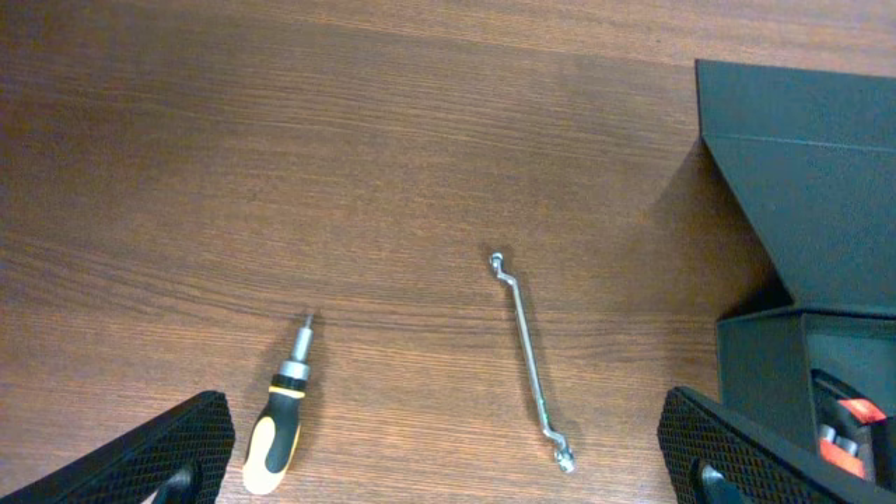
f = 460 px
gap fingertips the screwdriver - 24.5 centimeters
the thin silver wrench in-plane end effector correction - right by 8.1 centimeters, down by 19.5 centimeters
forward gripper travel left to the thin silver wrench - 15.1 centimeters
